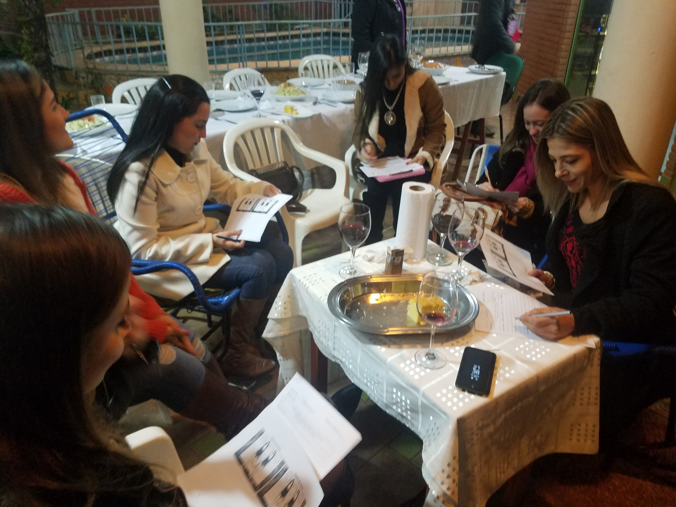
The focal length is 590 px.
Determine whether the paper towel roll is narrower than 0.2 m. Yes
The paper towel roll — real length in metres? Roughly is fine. Tip to tip, the paper towel roll measures about 0.2 m.
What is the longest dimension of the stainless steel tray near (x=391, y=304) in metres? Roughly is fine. In real life, the stainless steel tray near (x=391, y=304) is about 0.4 m long.
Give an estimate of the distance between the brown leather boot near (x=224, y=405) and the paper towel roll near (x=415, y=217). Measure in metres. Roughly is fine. Taking depth into account, the brown leather boot near (x=224, y=405) and the paper towel roll near (x=415, y=217) are 0.7 m apart.
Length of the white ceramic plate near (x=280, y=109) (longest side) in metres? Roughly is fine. End to end, the white ceramic plate near (x=280, y=109) spans about 0.3 m.
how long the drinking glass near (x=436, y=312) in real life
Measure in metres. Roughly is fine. The true length of the drinking glass near (x=436, y=312), not its pixel size, is 0.2 m.
